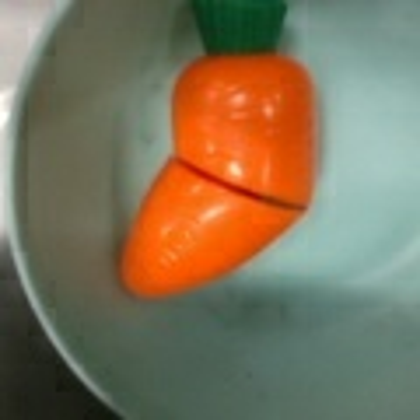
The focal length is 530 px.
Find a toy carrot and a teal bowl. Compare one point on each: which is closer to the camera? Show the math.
Toy carrot: at (239, 173), depth ≈ 11.6 cm
Teal bowl: at (323, 323), depth ≈ 15.7 cm
Depths: 11.6 < 15.7
Closer to the camera: toy carrot
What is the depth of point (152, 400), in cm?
13.0
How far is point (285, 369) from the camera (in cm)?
15.1
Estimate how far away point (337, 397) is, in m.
0.144
